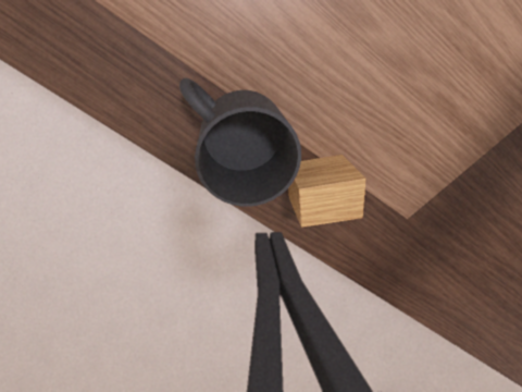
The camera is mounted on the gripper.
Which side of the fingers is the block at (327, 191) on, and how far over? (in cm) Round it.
8 cm to the right
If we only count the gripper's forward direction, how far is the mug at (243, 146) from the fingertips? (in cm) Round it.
19 cm
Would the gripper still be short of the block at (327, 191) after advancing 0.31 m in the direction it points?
nope
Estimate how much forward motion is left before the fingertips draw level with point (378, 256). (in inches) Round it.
7 in
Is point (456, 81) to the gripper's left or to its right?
right
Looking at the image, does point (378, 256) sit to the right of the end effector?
yep
